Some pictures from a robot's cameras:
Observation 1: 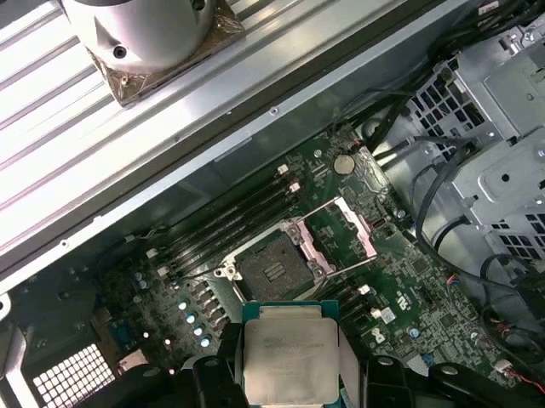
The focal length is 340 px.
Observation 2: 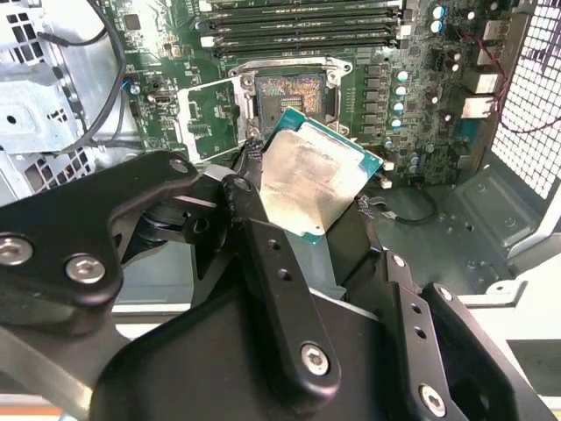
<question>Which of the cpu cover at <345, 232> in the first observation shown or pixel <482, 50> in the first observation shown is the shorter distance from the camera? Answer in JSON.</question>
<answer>{"estimate": "pixel <482, 50> in the first observation shown"}</answer>
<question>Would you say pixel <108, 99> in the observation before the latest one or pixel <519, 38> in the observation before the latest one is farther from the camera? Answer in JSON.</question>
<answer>{"estimate": "pixel <108, 99> in the observation before the latest one"}</answer>
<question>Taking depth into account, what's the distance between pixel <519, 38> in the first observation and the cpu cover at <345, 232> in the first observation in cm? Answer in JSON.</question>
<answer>{"estimate_cm": 20.5}</answer>
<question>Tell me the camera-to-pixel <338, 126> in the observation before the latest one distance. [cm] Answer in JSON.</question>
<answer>{"estimate_cm": 33.7}</answer>
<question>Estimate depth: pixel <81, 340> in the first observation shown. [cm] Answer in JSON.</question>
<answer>{"estimate_cm": 27.8}</answer>
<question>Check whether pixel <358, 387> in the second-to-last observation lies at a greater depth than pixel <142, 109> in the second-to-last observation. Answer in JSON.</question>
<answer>{"estimate": false}</answer>
